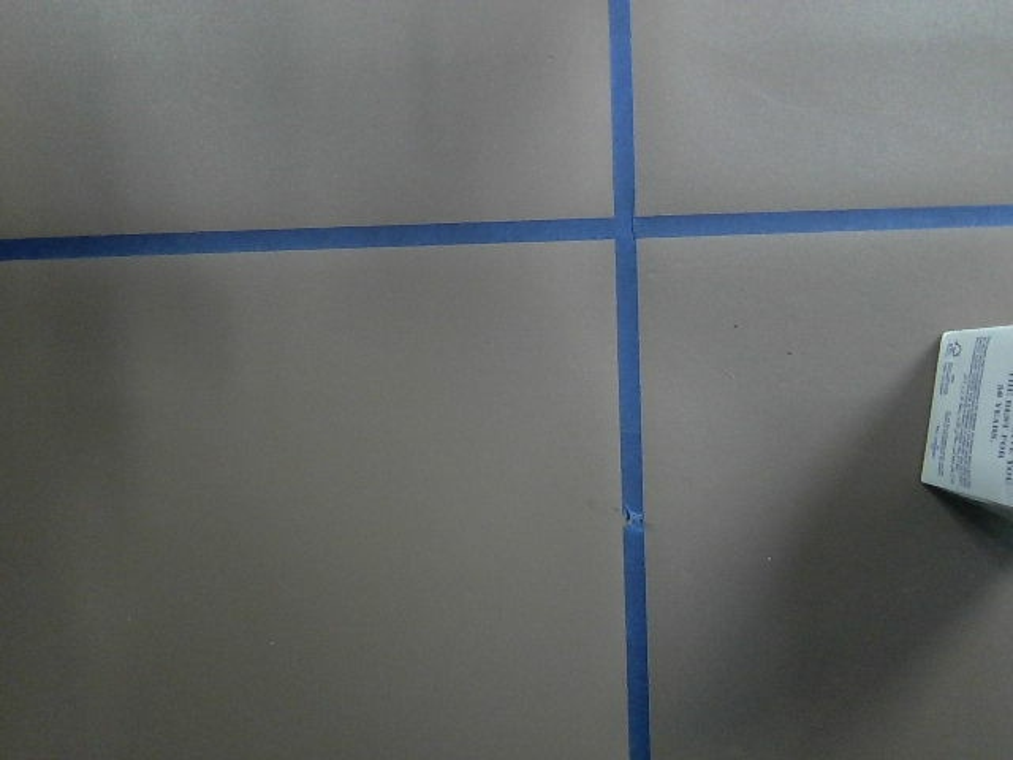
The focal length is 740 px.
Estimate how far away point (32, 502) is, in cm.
33.9
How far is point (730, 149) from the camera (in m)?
0.332
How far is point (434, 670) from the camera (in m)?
0.340
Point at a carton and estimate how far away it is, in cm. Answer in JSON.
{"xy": [972, 421], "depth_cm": 30.4}
